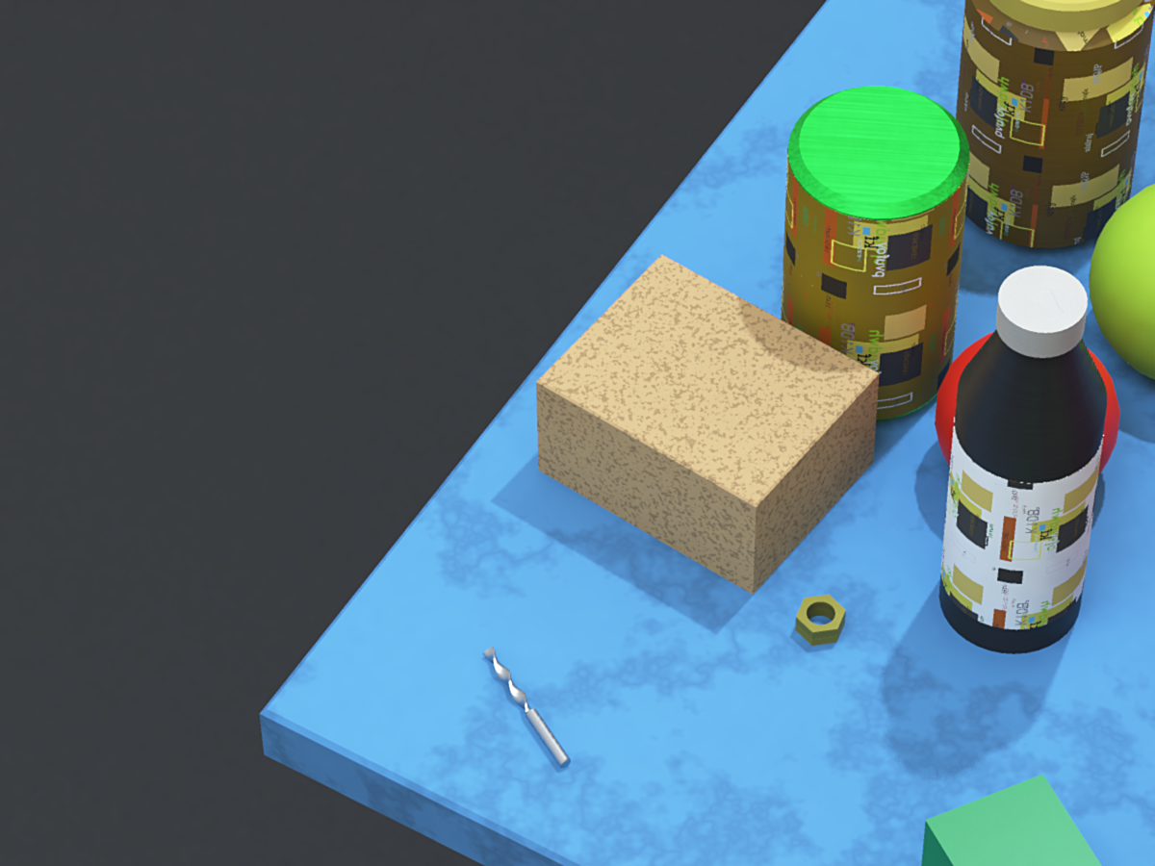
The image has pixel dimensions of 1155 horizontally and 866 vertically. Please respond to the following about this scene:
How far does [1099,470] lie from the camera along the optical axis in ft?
5.214

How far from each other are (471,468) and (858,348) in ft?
0.501

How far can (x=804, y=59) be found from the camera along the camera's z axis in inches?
69.40

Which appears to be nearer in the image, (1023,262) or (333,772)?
(333,772)

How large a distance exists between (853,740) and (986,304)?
0.706 feet

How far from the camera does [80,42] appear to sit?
112.06 inches

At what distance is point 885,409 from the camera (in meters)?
1.631

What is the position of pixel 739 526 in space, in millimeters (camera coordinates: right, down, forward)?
(59, 34, 1563)

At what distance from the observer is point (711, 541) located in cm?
158.1

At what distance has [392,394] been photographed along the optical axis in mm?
2651

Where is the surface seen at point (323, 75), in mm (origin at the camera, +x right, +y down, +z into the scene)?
(-166, -234, 2825)

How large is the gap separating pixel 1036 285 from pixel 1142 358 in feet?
0.547

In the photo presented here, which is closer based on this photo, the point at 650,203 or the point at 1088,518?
the point at 1088,518

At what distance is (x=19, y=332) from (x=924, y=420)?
1.152m

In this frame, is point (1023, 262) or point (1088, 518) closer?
point (1088, 518)

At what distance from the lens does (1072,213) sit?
167.4cm

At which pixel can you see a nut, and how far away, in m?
(820,609), 1.579 m

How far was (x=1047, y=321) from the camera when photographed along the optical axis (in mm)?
1452
